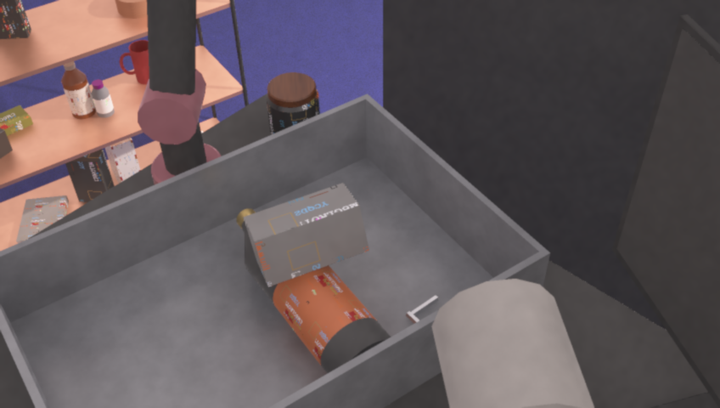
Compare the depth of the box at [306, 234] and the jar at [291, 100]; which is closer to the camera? The box.
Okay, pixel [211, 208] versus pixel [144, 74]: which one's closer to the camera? Pixel [211, 208].
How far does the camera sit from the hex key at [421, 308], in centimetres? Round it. 110 cm.
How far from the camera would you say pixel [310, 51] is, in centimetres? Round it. 311 cm.
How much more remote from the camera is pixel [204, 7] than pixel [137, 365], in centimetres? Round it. 117 cm.
